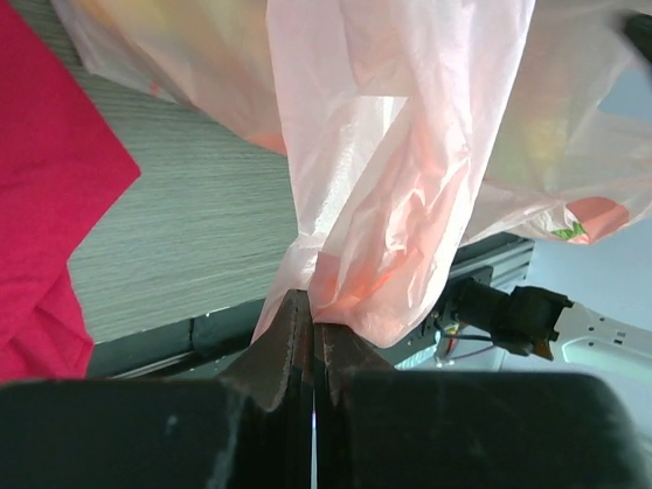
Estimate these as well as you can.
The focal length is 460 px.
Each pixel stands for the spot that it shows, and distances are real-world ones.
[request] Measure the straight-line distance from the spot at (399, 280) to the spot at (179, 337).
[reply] The spot at (399, 280) and the spot at (179, 337) are 25.3 centimetres apart.
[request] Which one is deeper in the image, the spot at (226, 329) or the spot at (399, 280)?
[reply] In this photo, of the spot at (399, 280) and the spot at (226, 329), the more distant one is the spot at (226, 329).
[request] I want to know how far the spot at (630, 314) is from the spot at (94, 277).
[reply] Taking depth into account, the spot at (630, 314) and the spot at (94, 277) are 87.5 centimetres apart.
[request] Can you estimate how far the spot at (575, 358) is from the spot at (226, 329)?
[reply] The vector from the spot at (226, 329) to the spot at (575, 358) has a length of 42.1 centimetres.
